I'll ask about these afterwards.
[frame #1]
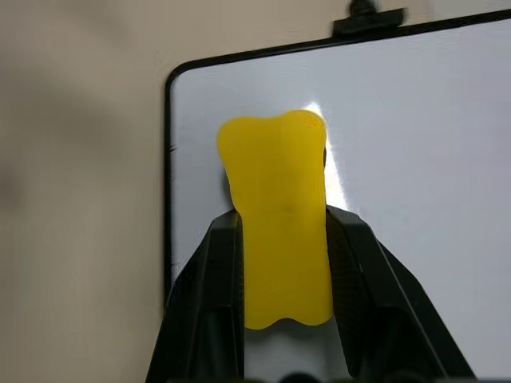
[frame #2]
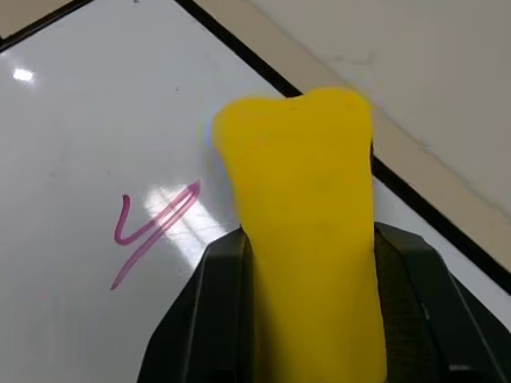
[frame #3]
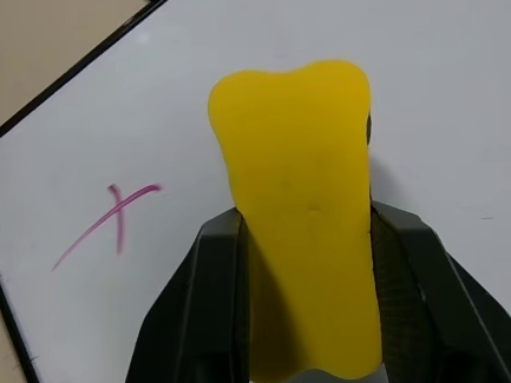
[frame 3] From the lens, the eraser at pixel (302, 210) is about 9.3 cm away.
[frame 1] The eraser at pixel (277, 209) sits 9.4 cm from the camera.
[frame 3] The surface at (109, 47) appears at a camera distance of 18.2 cm.
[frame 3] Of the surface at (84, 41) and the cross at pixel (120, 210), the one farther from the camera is the surface at (84, 41).
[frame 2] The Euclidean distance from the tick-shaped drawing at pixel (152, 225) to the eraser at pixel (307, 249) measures 5.4 cm.
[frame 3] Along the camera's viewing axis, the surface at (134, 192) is 15.7 cm out.
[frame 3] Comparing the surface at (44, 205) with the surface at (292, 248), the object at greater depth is the surface at (44, 205).
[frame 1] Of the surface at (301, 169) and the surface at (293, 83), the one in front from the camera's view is the surface at (301, 169).
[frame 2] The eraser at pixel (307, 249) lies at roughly 9.3 cm from the camera.
